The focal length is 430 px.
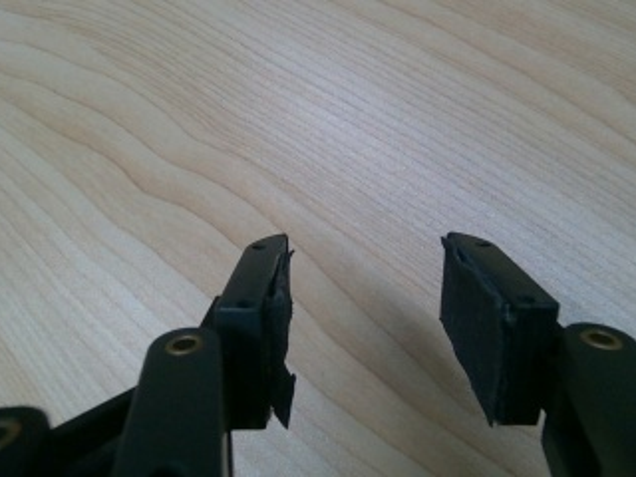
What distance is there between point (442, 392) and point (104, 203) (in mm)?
136

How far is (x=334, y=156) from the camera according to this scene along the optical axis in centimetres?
15.4

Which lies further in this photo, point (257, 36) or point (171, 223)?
point (257, 36)

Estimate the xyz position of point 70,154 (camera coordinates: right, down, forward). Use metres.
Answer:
(-0.099, -0.034, 0.176)

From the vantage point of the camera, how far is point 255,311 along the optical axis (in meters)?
0.071

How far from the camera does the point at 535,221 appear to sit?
0.134 meters

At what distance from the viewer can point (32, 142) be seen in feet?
0.596

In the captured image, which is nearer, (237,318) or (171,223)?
(237,318)

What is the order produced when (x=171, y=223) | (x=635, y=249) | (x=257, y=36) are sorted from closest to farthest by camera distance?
(x=635, y=249)
(x=171, y=223)
(x=257, y=36)

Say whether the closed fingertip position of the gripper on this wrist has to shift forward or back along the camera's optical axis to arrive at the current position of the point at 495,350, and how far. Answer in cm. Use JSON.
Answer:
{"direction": "back", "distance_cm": 4.0}

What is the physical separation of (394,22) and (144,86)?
10.6cm

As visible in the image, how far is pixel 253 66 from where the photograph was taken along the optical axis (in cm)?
17.5

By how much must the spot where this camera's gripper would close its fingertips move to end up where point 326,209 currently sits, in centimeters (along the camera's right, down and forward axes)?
(-0.9, -1.6, 3.5)

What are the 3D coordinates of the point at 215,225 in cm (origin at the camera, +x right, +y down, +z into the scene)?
(-3.6, -0.5, 15.3)

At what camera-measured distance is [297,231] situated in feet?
0.481

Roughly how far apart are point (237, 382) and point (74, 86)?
0.173 meters

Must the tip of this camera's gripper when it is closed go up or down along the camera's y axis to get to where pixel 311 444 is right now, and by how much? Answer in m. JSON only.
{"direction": "down", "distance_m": 0.052}

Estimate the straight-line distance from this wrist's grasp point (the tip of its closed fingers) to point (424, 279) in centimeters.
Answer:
3.1

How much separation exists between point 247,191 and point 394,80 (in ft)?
0.226

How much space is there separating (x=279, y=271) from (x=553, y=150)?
10.8cm

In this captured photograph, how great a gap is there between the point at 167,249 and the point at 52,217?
51 mm

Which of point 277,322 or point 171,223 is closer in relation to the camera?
point 277,322

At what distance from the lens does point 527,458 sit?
4.43 inches

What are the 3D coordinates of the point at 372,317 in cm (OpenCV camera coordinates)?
(1.7, 2.4, 13.2)

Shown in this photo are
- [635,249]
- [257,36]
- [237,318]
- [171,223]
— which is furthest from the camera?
[257,36]

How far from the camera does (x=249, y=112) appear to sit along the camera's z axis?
0.549 feet

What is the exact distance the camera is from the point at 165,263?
15.1cm
